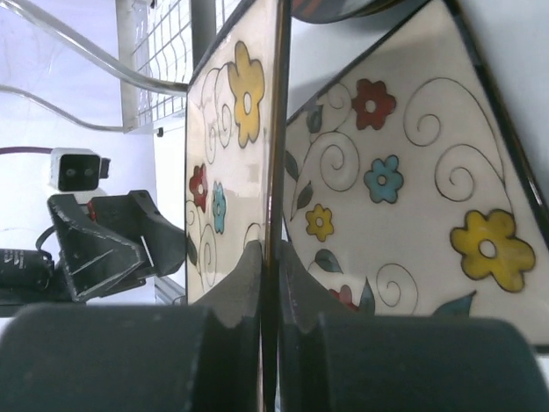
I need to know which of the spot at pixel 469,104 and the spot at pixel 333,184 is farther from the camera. spot at pixel 333,184
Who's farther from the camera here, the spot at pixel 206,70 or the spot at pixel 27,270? spot at pixel 27,270
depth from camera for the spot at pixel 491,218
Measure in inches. 7.7
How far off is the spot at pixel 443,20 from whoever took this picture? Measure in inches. 8.0
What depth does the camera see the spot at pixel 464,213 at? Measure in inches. 8.3
